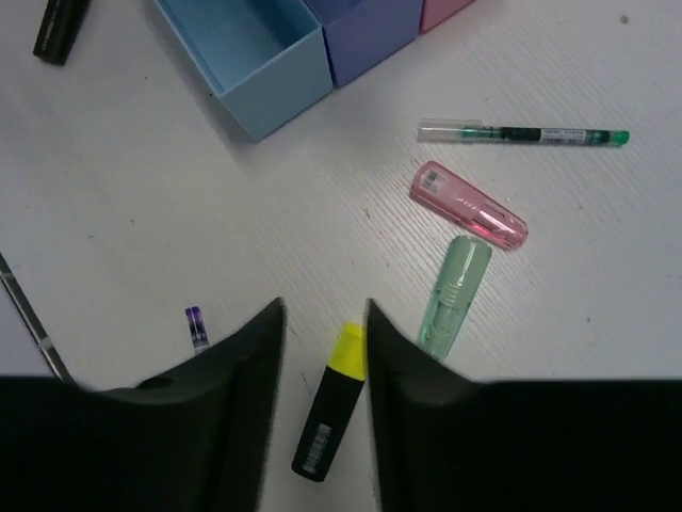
(1) how long is the thing, the yellow-capped highlighter
Answer in a sentence.
Solution: That's around 105 millimeters.
(2) What would you say the width of the yellow-capped highlighter is? Tell me briefly.
Solution: Maybe 27 millimeters.
(3) Find the depth of the worktop. Answer in a sentence.
Solution: It's about 313 millimeters away.
